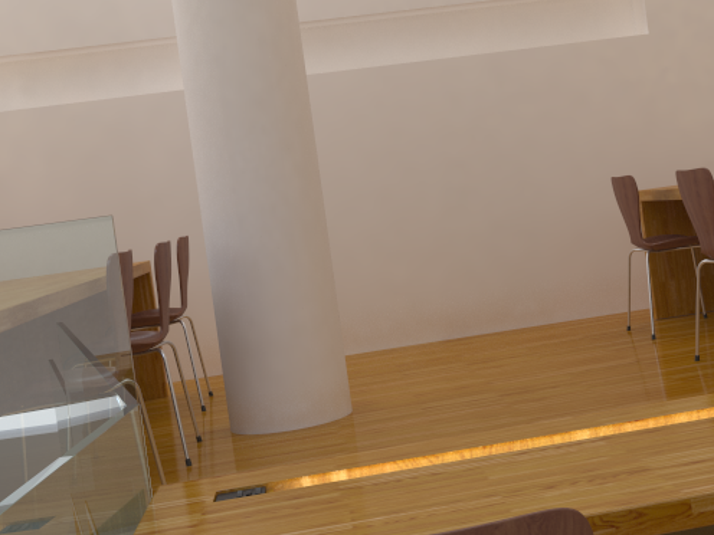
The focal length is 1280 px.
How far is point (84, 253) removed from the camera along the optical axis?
8.49ft

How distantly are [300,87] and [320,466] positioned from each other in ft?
7.11

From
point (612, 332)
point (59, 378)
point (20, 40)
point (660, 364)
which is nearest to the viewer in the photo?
point (59, 378)

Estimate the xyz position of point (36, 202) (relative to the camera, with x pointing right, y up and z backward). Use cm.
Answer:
(-150, 32, -621)

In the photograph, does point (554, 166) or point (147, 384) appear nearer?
point (147, 384)

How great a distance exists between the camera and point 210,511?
231 cm

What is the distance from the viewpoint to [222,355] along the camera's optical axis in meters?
4.53

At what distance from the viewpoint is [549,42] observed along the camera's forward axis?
21.3ft

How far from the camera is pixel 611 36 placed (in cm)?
651

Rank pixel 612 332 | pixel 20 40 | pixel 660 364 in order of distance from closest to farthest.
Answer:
1. pixel 660 364
2. pixel 612 332
3. pixel 20 40

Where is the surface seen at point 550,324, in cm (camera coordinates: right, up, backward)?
(96, -28, -632)

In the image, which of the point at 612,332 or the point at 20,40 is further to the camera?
the point at 20,40

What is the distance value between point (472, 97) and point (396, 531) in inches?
178

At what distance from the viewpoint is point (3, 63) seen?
6396 mm

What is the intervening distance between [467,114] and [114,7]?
1765mm

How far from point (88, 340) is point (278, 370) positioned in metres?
1.83

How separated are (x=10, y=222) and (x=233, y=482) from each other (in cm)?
399

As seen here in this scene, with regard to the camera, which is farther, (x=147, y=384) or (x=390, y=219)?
(x=390, y=219)

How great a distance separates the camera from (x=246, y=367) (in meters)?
4.42

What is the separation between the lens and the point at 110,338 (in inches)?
102

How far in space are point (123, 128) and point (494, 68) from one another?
1818 mm

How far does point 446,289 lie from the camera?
6.32 metres

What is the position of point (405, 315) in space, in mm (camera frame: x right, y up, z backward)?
(240, -235, -6311)
